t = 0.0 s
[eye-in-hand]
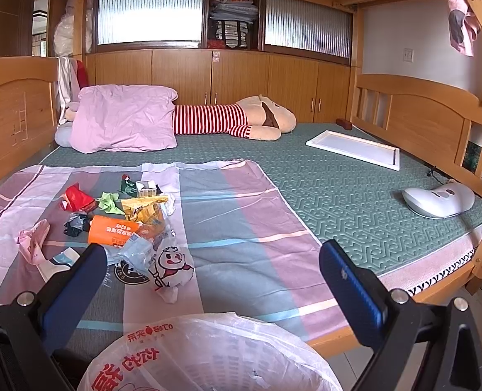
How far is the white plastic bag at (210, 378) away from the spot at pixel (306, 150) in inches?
41.6

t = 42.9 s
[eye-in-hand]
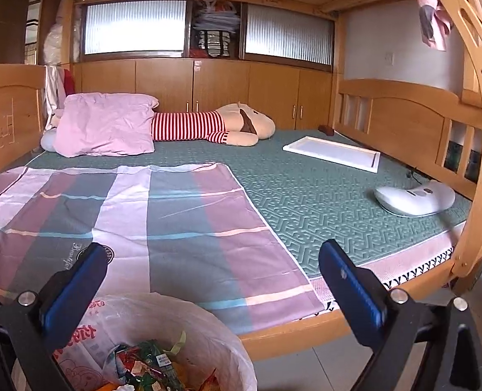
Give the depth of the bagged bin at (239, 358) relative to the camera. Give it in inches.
8.8

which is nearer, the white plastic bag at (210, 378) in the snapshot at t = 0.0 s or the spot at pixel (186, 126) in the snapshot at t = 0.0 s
white plastic bag at (210, 378) in the snapshot at t = 0.0 s

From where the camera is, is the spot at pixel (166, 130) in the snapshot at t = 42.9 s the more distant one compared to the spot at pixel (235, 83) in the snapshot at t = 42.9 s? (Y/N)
N

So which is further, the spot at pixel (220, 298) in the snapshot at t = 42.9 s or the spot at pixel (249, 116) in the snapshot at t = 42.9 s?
spot at pixel (249, 116) in the snapshot at t = 42.9 s

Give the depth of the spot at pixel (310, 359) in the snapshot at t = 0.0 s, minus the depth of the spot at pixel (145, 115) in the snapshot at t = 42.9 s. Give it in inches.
-36.8

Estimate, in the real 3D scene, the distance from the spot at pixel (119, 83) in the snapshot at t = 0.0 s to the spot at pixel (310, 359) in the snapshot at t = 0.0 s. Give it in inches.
65.3

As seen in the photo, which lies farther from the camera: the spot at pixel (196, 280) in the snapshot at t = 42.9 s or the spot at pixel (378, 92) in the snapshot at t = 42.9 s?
spot at pixel (378, 92) in the snapshot at t = 42.9 s

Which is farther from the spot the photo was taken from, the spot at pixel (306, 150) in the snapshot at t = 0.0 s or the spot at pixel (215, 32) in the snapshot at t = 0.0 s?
spot at pixel (215, 32) in the snapshot at t = 0.0 s

